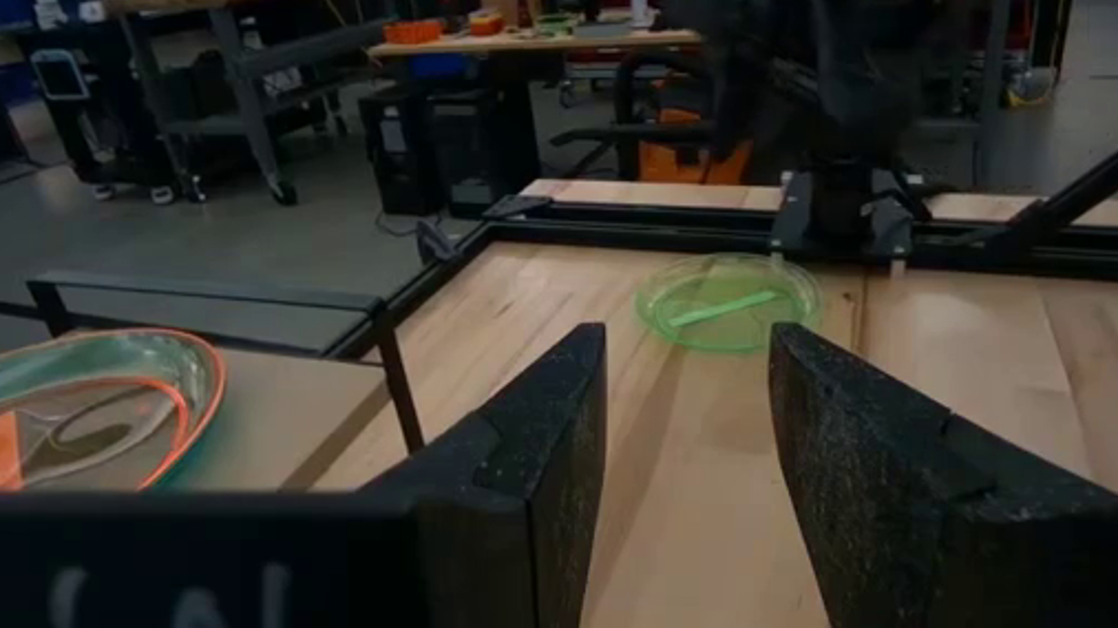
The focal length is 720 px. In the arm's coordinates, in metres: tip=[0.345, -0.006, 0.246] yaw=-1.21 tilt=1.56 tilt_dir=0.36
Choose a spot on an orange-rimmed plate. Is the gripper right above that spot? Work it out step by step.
Orange-rimmed plate: at (60, 403)
Where the gripper would land: below the image
Offset right in the image ≈ -0.248 m
Offset up in the image ≈ 0.148 m
Image right, in the arm's axes = (cos(yaw), sin(yaw)) = (cos(-1.21), sin(-1.21)) = (0.353, -0.936)
Image up, in the arm's axes = (-sin(yaw), cos(yaw)) = (0.936, 0.353)
Move = offset right * image right + offset up * image up = -0.248 * (0.353, -0.936) + 0.148 * (0.936, 0.353) = (0.051, 0.284) m
Target = tip + move = (0.345, -0.006) + (0.051, 0.284) = (0.396, 0.278) m
Length of the move = sqrt(0.051^2 + 0.284^2) = 0.289 m
Lined up (within 0.02 m)? 0.289 >= 0.02, so no
